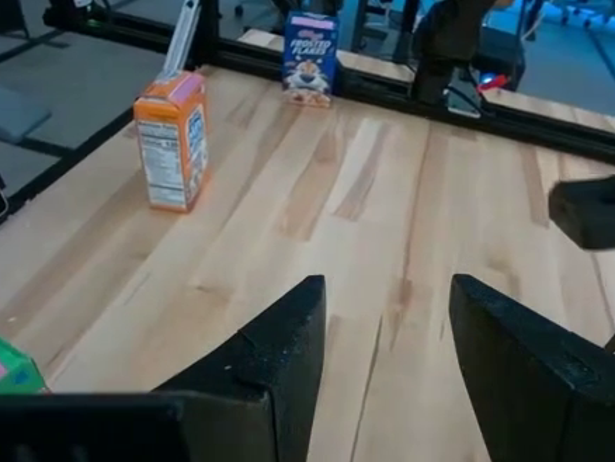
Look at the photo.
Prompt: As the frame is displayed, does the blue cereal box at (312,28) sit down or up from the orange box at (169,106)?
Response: Up.

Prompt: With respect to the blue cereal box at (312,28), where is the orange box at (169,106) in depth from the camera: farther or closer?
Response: Closer.

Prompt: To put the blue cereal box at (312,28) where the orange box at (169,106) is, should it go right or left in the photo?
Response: Left.

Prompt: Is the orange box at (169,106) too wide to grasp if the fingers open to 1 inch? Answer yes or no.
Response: Yes.

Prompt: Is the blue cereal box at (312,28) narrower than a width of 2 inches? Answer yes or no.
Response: No.

